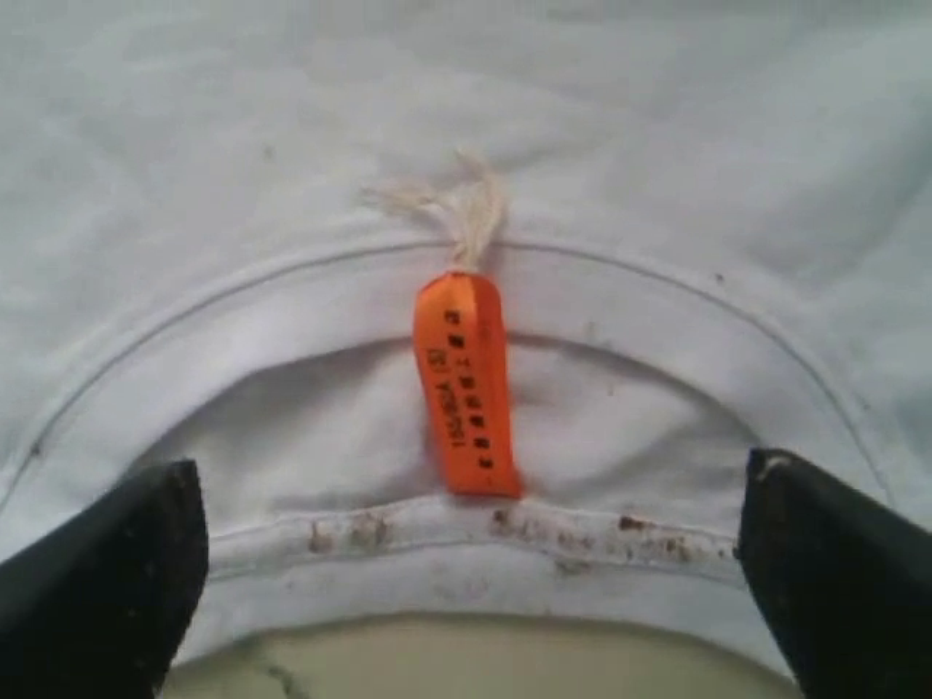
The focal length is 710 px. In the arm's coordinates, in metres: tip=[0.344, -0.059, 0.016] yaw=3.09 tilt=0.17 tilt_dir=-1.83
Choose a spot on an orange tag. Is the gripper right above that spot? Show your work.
Orange tag: pixel (457, 313)
Where the gripper would land: (467, 453)
Gap right in the picture ≈ -0.003 m
Gap up in the picture ≈ 0.030 m
Picture right, in the arm's axes = (cos(yaw), sin(yaw)) = (cos(3.09), sin(3.09)) = (-0.999, 0.052)
Picture up, in the arm's axes = (-sin(yaw), cos(yaw)) = (-0.052, -0.999)
Move = gap right · picture right + gap up · picture up = -0.003 · (-0.999, 0.052) + 0.030 · (-0.052, -0.999) = (0.001, -0.030) m
Goal = tip + move = (0.344, -0.059) + (0.001, -0.030) = (0.345, -0.089) m
Distance to move = √(0.001² + (-0.030)²) = 0.030 m
Lined up (within 0.02 m)? 0.030 ≥ 0.02, so no
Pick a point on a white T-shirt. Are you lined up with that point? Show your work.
White T-shirt: pixel (714, 254)
Where the gripper would land: (467, 453)
Gap right in the picture ≈ 0.050 m
Gap up in the picture ≈ 0.039 m
Picture right, in the arm's axes = (cos(yaw), sin(yaw)) = (cos(3.09), sin(3.09)) = (-0.999, 0.052)
Picture up, in the arm's axes = (-sin(yaw), cos(yaw)) = (-0.052, -0.999)
Move = gap right · picture right + gap up · picture up = 0.050 · (-0.999, 0.052) + 0.039 · (-0.052, -0.999) = (-0.052, -0.036) m
Goal = tip + move = (0.344, -0.059) + (-0.052, -0.036) = (0.292, -0.095) m
Distance to move = √((-0.052)² + (-0.036)²) = 0.063 m
Lined up (within 0.02 m)? 0.063 ≥ 0.02, so no
